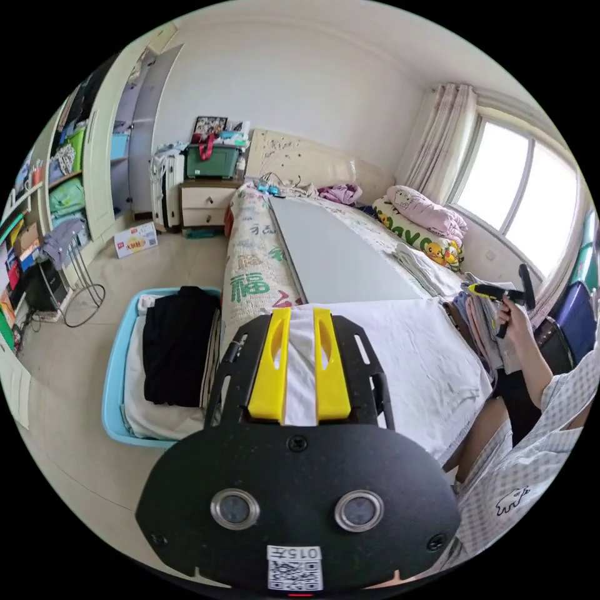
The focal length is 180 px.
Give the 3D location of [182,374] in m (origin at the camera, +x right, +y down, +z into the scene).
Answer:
(-0.291, 0.167, 0.351)

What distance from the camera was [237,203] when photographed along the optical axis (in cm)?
105.3

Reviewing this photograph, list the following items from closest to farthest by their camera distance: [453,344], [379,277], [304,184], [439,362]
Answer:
[439,362] → [453,344] → [379,277] → [304,184]

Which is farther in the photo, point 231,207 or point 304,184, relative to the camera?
point 304,184

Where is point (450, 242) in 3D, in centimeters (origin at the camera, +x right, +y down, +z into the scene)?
(112.3, -47.9, 98.6)

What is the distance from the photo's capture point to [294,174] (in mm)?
1501

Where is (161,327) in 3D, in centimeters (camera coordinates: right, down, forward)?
(-39.8, 6.1, 40.1)

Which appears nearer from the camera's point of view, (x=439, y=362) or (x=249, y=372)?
(x=249, y=372)

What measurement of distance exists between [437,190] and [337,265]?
185.6 centimetres

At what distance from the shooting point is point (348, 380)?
0.237 feet

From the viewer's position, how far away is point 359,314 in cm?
35.1

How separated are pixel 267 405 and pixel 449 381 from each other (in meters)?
0.403

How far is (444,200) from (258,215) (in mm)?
1883

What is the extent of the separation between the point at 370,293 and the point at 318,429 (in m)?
0.425

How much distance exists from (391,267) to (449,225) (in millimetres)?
889

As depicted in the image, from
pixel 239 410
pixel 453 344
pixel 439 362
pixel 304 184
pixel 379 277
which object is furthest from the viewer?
pixel 304 184

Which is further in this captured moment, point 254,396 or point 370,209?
point 370,209

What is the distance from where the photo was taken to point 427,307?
452mm

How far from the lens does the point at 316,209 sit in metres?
1.042

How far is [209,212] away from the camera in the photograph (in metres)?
1.178

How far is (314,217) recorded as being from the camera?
2.830ft

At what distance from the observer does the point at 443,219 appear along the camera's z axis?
2.988 ft

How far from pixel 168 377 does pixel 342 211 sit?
4.835ft
